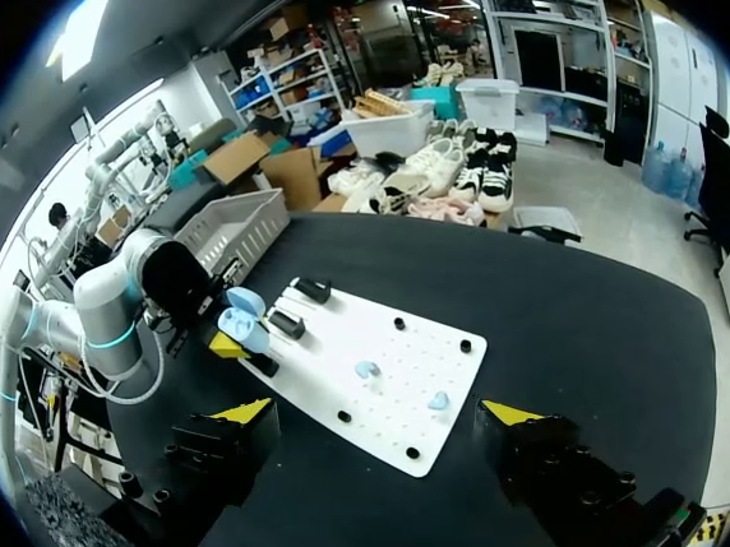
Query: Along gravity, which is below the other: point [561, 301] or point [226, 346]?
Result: Point [561, 301]
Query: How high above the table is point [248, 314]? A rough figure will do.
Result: About 13 centimetres
